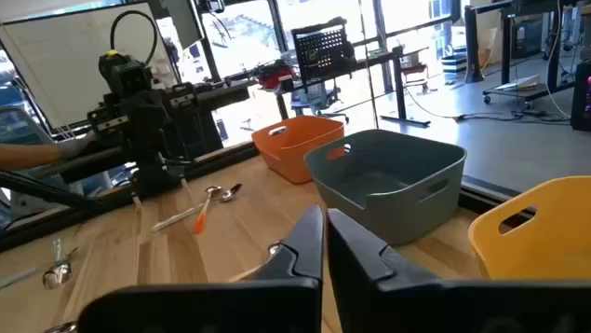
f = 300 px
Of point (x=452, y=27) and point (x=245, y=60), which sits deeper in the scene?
point (x=452, y=27)

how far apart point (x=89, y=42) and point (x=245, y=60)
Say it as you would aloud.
one hundred fifty centimetres

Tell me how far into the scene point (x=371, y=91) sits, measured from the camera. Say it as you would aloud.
three hundred forty-nine centimetres

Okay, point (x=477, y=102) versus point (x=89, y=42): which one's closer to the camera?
point (x=89, y=42)

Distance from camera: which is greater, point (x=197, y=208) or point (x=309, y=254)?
point (x=197, y=208)

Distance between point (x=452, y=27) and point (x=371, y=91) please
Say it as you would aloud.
two hundred thirty-three centimetres

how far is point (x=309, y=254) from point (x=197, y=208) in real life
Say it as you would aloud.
fifty-four centimetres

